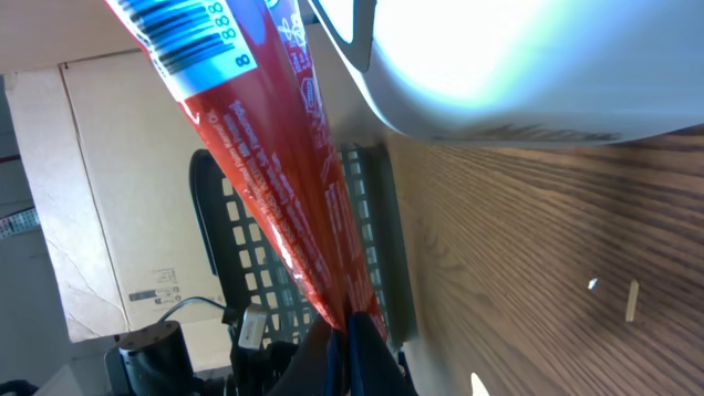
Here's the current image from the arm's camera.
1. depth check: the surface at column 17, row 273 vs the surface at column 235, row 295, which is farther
surface at column 17, row 273
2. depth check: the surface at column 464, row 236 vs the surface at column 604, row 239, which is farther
surface at column 464, row 236
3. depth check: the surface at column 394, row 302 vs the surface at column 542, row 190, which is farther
surface at column 394, row 302
